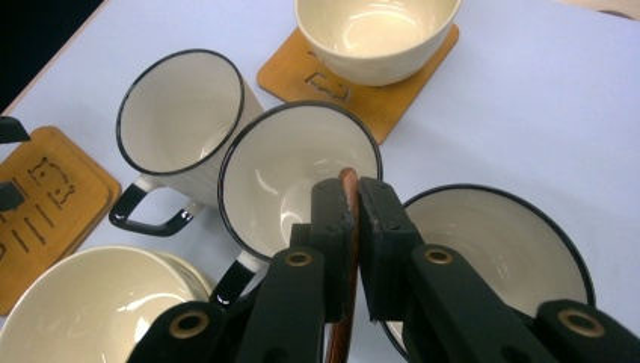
Looking at this photo, what's the depth of the spot at [275, 77]?

12.1 inches

Range to the spot at [578, 55]?

10.3 inches

The spot at [340, 319] vs the spot at [538, 198]: is the first one nearer the camera?

yep

Report the depth value at the spot at [530, 83].

10.3 inches

What is the distance between the camera and the spot at [257, 165]?

7.8 inches

